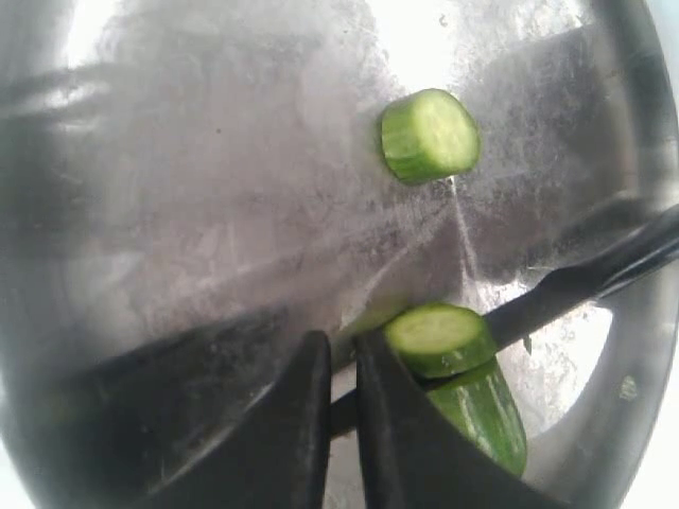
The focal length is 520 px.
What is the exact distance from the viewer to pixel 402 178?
0.483 feet

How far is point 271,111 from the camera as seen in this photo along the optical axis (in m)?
0.128

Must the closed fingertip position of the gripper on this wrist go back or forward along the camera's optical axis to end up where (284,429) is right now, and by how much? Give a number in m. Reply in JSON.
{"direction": "back", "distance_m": 0.042}

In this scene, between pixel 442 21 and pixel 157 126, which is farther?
pixel 442 21

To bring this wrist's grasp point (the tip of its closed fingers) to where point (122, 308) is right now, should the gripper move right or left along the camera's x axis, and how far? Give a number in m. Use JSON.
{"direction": "left", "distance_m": 0.046}

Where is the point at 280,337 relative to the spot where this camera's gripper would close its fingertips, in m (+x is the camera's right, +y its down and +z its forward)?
(-0.015, -0.006, 0.006)

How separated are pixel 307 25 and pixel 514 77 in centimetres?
8.1

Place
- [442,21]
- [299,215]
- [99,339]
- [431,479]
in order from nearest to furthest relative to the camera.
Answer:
[431,479]
[99,339]
[299,215]
[442,21]

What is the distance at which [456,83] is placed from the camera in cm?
16.4

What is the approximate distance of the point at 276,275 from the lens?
12.6 cm

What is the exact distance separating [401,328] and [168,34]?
3.52 inches

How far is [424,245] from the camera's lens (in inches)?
6.03

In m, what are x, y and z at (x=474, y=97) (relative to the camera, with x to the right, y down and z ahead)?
(0.044, -0.043, 0.168)

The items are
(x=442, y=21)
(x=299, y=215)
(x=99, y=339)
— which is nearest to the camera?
(x=99, y=339)

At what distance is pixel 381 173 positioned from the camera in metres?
0.146

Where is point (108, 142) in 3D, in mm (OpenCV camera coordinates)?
(-47, -18, 108)

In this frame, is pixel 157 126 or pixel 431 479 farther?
pixel 157 126

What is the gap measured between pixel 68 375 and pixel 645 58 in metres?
0.225

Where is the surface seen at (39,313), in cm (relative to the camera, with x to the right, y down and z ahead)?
(-5.5, 1.5, 9.7)

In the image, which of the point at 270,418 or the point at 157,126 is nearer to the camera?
the point at 270,418

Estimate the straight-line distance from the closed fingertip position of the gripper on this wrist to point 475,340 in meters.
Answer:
0.034

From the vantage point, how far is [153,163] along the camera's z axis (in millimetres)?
112

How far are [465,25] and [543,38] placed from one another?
0.040 m

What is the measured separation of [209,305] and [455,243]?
0.079m

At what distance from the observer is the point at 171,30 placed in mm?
116

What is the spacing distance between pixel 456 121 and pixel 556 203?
2.65 inches

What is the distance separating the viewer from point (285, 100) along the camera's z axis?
0.130 m
